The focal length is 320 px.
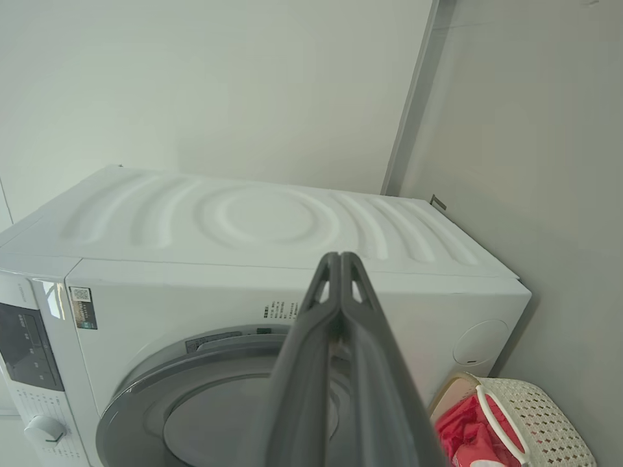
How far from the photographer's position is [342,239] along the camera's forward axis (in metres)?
0.392

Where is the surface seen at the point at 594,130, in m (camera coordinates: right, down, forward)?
(0.308, -0.113, 0.324)

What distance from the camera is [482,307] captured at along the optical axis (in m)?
0.347

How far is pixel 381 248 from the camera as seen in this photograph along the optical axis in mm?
391

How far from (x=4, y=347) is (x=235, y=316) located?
214 mm

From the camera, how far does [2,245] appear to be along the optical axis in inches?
11.39

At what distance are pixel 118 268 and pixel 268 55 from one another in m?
0.451

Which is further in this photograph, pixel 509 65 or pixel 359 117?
pixel 359 117

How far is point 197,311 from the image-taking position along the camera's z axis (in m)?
0.297

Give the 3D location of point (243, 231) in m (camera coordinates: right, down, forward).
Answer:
(-0.079, -0.003, 0.375)

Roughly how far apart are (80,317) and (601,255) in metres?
0.496

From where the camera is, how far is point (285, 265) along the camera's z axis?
0.331m

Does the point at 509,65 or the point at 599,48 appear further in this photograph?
the point at 509,65

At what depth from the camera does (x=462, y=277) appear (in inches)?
14.18

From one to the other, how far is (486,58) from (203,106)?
19.07 inches

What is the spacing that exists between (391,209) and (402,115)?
0.862ft

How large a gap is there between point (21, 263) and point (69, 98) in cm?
40.9

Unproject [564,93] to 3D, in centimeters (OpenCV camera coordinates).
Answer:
(30.5, -16.9, 36.2)

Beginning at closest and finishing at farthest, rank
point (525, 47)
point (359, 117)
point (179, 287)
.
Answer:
point (179, 287) < point (525, 47) < point (359, 117)

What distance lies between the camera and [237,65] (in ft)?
1.841

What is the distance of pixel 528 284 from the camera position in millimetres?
375

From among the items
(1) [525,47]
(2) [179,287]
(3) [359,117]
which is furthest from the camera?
(3) [359,117]

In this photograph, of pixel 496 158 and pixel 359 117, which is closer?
pixel 496 158
